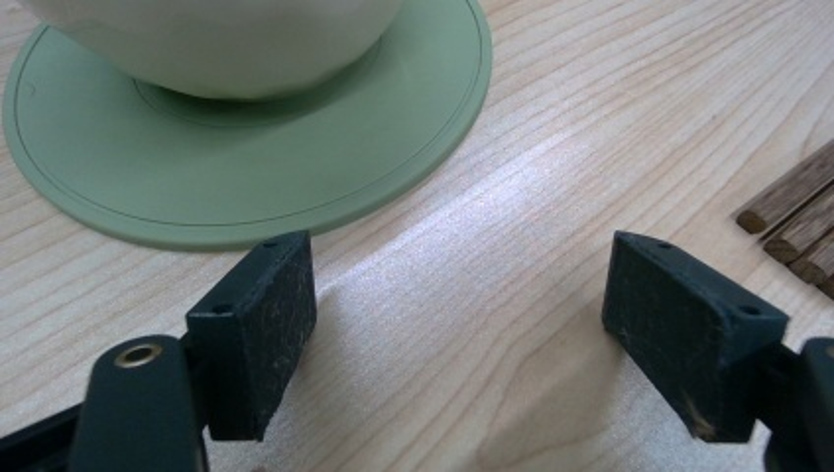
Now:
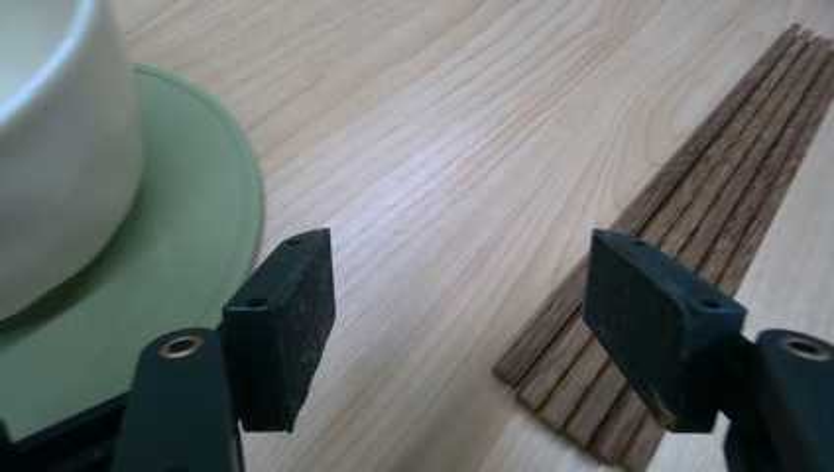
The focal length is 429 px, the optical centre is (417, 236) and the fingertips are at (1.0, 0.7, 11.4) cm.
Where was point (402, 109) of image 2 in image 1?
out of view
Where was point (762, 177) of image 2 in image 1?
out of view
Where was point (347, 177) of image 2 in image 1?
[569, 41]
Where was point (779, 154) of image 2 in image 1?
out of view
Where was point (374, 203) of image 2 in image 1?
[599, 65]
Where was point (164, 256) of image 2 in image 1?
[405, 76]
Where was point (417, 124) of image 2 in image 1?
[639, 5]
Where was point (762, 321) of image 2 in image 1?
out of view
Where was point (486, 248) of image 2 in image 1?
[721, 115]
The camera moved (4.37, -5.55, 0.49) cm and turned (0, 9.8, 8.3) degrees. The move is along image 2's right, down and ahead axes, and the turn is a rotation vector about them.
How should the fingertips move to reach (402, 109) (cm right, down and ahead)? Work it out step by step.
Match in image 1: out of view, so can't triangulate
Depth ~ 17.7 cm
Right of the camera = (x - centre x) * depth / focal length = (402 - 417) * 17.7 / 429 = -0.6 cm
Down from the camera = (y - centre y) * depth / focal length = (109 - 236) * 17.7 / 429 = -5.2 cm
From the fingertips = (right, down, depth) - fingertips = (-0.6, -5.2, 17.7) - (1.0, 0.7, 11.4) = (-1.6, -5.9, 6.3) cm
Is that point where the fingertips would close? no
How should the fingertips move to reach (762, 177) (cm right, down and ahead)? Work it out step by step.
Match in image 1: out of view, so can't triangulate
Depth ~ 16.9 cm
Right of the camera ~ 13.8 cm
Down from the camera ~ -2.3 cm
From the fingertips = (right, down, depth) - fingertips = (13.8, -2.3, 16.9) - (1.0, 0.7, 11.4) = (12.8, -3.0, 5.5) cm
Is that point where the fingertips would close? no
